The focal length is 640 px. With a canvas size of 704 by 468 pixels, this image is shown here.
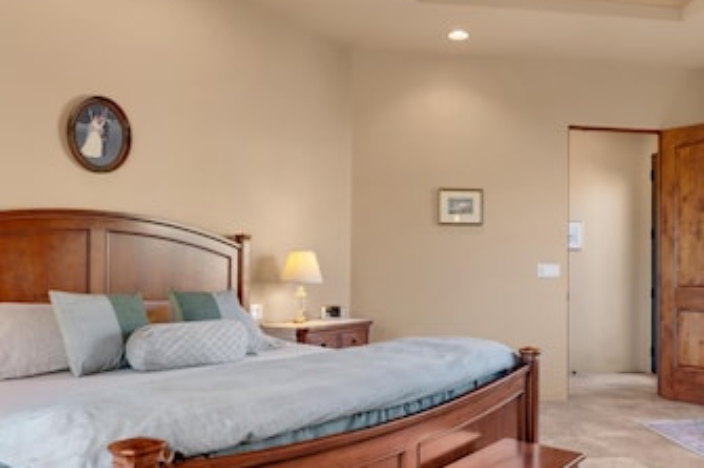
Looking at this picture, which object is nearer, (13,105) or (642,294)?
(13,105)

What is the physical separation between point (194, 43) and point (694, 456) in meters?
4.13

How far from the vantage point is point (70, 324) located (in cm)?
298

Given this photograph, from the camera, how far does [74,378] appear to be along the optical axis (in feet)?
9.35

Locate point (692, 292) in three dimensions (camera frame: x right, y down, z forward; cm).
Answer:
(297, 51, 529)

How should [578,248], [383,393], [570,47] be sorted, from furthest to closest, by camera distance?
[578,248] → [570,47] → [383,393]

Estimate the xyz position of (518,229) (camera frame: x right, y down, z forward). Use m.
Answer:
(1.46, -0.03, 5.49)

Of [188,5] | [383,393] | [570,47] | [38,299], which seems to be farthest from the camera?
[570,47]

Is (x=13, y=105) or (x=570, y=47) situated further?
(x=570, y=47)

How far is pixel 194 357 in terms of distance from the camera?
3.08 metres

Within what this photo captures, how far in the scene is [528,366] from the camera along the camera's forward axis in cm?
304

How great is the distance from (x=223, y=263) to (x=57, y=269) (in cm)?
106

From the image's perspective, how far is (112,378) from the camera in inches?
110

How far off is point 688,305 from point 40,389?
4935 millimetres

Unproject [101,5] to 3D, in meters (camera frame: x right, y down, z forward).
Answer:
(-1.41, -1.30, 3.89)

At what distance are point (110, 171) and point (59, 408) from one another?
2.35m

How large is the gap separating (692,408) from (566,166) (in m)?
2.31

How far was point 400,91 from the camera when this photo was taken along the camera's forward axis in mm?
5469

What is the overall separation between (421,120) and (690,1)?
2.25 metres

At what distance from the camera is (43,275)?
3.50 metres

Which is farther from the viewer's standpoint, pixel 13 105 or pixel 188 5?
pixel 188 5

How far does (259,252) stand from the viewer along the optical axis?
4702 millimetres

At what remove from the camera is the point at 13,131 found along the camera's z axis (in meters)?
3.52
